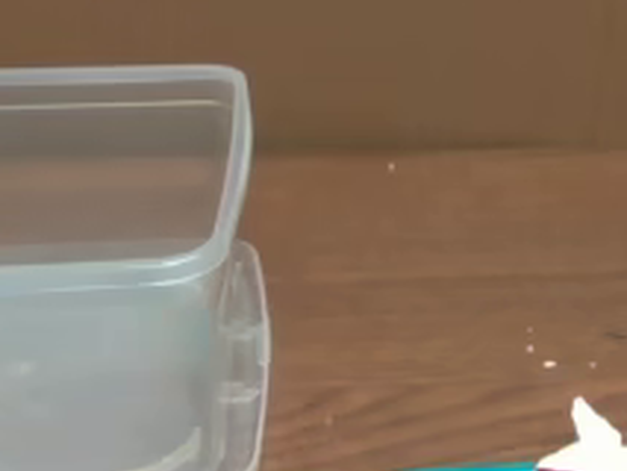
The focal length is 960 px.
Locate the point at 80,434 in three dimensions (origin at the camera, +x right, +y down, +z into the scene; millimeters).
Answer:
(-78, 68, 330)

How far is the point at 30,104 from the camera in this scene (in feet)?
1.478

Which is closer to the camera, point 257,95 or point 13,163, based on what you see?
point 13,163

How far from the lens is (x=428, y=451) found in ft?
1.190

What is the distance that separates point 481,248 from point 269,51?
0.617ft

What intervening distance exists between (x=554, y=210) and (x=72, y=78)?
0.887ft

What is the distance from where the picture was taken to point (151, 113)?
0.447 metres

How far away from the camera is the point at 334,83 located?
0.604m

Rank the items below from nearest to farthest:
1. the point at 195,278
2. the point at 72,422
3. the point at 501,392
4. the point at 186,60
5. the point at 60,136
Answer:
1. the point at 195,278
2. the point at 72,422
3. the point at 501,392
4. the point at 60,136
5. the point at 186,60

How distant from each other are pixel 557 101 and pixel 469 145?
63 millimetres

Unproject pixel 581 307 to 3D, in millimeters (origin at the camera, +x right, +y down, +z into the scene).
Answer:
(129, 35, 451)

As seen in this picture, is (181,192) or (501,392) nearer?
(501,392)

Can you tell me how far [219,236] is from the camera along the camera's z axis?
30.8 cm

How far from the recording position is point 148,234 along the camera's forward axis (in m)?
0.493

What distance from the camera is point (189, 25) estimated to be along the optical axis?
58.7cm

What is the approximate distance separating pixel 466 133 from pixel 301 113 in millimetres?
107

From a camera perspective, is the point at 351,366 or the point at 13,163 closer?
the point at 351,366

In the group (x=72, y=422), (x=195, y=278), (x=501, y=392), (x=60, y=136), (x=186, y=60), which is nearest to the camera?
(x=195, y=278)

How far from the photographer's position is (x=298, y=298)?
46.7 centimetres

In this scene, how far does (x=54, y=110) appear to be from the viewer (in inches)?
17.68

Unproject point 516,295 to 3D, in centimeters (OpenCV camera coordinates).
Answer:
(10.0, 3.0, 46.2)

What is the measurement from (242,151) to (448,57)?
0.887 feet
